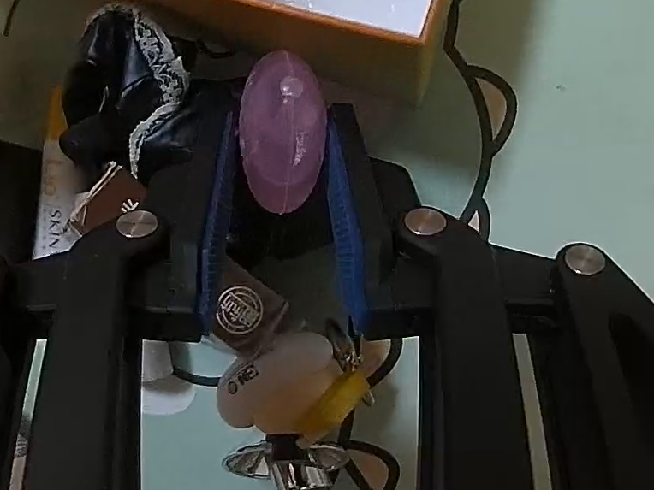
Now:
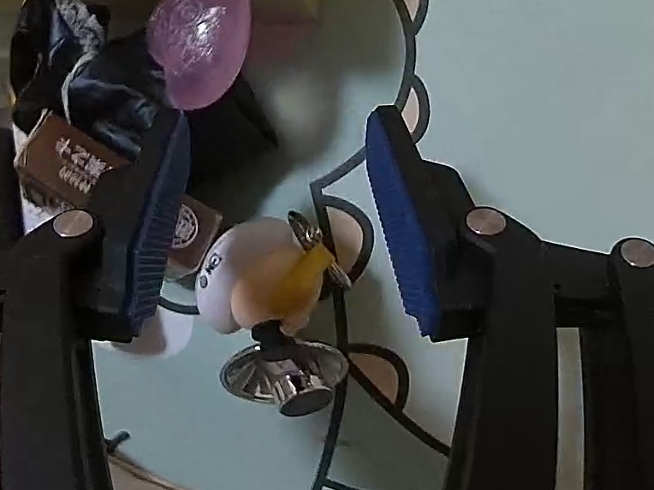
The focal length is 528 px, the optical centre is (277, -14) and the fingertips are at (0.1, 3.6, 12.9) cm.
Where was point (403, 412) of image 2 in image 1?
out of view
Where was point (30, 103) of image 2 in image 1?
[86, 138]
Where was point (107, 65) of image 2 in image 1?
[190, 127]
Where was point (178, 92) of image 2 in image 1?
[265, 193]
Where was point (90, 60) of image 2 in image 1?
[170, 112]
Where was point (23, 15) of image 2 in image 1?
[91, 38]
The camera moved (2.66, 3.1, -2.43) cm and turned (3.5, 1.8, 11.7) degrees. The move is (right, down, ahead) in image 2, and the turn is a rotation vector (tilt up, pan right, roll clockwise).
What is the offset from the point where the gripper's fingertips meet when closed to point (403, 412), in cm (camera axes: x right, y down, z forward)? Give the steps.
In image 1: out of view, so can't triangulate
Depth ~ 12.0 cm
Right of the camera ~ 3.9 cm
Down from the camera ~ 13.2 cm
Offset = (right, down, depth) - fingertips = (3.9, 13.2, 12.0) - (0.1, 3.6, 12.9) = (3.8, 9.6, -0.9) cm
Between the fingers? no
